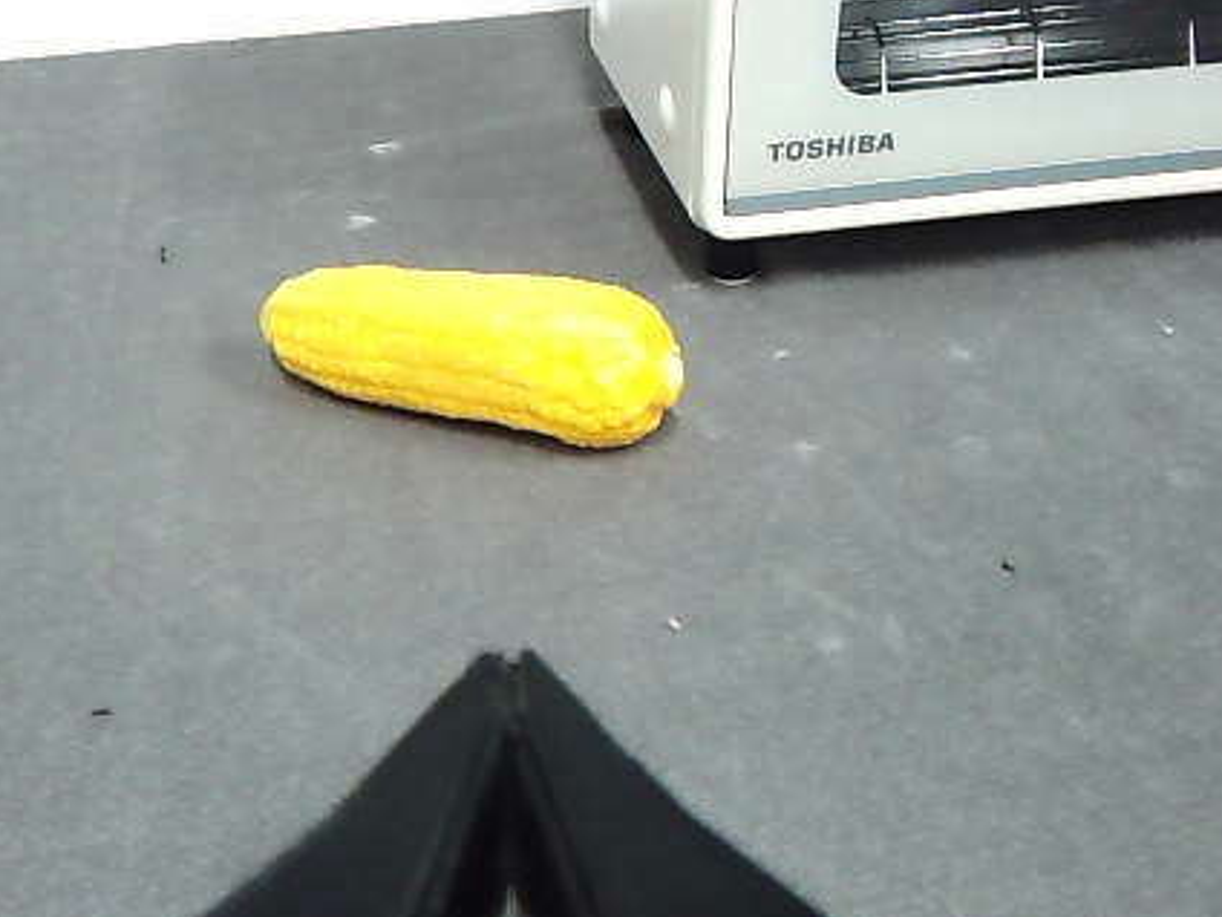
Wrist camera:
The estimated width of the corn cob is 41 mm.
